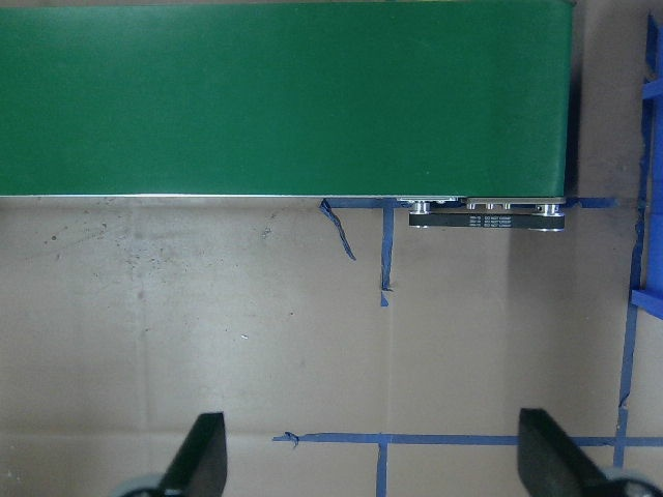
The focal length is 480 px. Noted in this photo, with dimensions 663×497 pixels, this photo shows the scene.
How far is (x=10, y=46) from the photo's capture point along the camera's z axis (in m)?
0.387

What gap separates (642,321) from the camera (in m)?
0.467

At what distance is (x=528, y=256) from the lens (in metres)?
0.463

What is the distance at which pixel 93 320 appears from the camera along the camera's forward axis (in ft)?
1.596

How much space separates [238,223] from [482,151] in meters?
0.233

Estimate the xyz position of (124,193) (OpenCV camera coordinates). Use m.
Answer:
(-0.172, -0.046, 0.396)

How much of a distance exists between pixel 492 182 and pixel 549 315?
166mm

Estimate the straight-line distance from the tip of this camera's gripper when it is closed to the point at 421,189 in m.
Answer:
0.258

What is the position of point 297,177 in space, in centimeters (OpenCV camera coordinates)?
(-2.9, -5.8, 39.1)

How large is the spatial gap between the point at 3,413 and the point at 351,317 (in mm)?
381

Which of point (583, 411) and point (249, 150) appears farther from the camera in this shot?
point (583, 411)

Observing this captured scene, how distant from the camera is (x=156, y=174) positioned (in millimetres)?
394

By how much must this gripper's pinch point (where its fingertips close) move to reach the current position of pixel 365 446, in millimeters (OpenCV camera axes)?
(21, 146, 334)

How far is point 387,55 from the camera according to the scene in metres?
0.378

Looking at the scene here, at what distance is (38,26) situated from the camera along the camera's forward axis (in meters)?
0.384

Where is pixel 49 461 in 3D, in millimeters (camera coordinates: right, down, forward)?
(-302, 226, 508)

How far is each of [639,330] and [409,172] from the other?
0.288 metres

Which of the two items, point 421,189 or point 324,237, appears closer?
point 421,189

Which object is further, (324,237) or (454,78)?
(324,237)

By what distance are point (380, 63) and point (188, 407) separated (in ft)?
1.244

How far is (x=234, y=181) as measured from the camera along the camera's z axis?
0.393 meters

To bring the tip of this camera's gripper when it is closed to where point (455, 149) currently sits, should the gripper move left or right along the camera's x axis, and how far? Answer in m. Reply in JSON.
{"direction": "right", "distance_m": 0.085}

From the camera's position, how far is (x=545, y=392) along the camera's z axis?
1.574 feet

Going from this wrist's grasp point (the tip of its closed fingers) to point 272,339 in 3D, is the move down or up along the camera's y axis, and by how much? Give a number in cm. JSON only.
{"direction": "down", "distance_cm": 3.3}

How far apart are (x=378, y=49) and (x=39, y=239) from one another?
37.3 cm
